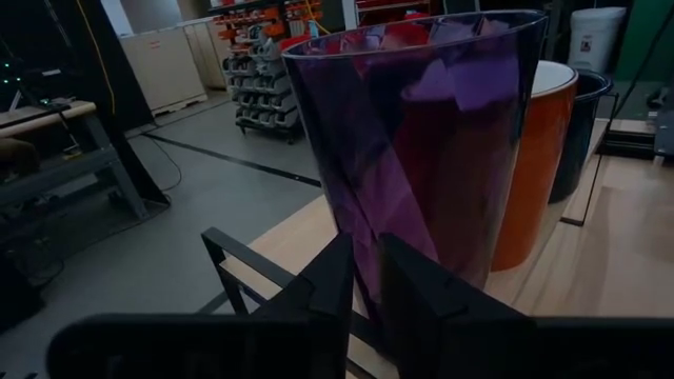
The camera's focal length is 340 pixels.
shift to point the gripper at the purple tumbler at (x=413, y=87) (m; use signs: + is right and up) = (0.011, 0.050)
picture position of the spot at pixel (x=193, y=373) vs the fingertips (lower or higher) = lower
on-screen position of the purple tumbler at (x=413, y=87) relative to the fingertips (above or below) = above
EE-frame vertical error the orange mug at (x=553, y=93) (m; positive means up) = 0.045
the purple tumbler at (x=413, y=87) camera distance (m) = 0.095
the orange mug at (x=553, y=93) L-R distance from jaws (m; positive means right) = 0.093
